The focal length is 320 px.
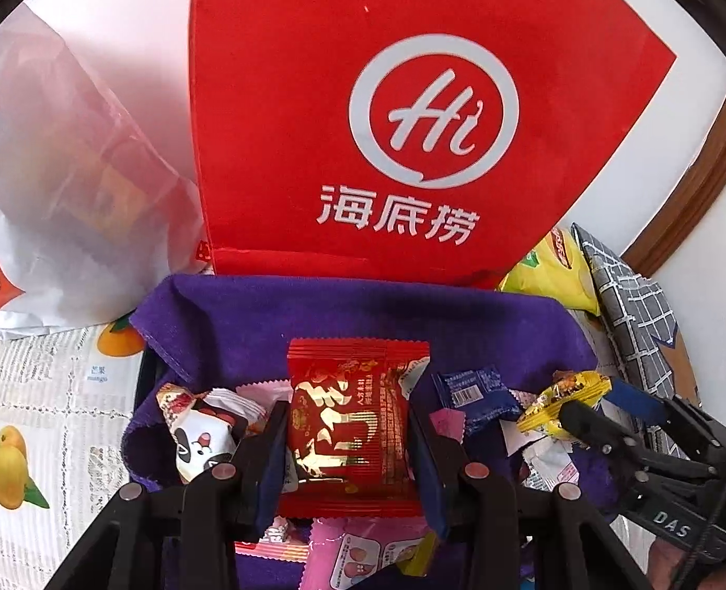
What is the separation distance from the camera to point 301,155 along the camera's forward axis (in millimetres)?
144

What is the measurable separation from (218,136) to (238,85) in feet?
0.091

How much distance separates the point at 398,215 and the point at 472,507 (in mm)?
153

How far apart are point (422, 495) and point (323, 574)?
77 millimetres

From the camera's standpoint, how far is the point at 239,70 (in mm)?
102

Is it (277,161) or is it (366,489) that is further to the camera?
(277,161)

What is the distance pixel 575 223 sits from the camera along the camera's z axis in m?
0.376

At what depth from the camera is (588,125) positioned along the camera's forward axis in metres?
0.126

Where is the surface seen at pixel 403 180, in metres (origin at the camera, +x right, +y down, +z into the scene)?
(0.021, -0.061, 0.162)

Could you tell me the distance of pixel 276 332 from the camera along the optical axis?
21.0cm

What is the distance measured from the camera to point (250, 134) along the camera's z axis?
12.9 centimetres

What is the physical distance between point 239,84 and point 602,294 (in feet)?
1.295

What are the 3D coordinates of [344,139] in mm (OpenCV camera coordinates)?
(-8, -74, 140)

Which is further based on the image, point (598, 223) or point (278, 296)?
point (598, 223)

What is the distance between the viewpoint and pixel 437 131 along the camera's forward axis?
0.138m

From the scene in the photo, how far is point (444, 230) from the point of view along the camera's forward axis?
192 mm

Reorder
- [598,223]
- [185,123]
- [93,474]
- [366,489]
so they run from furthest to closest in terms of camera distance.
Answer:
[598,223] → [185,123] → [93,474] → [366,489]
